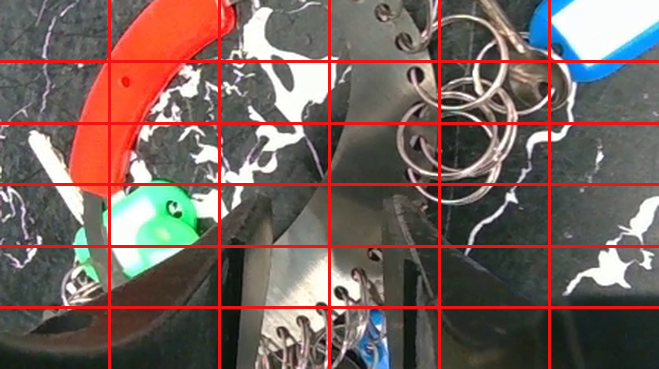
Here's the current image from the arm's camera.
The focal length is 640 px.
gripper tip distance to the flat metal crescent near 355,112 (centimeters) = 2.6
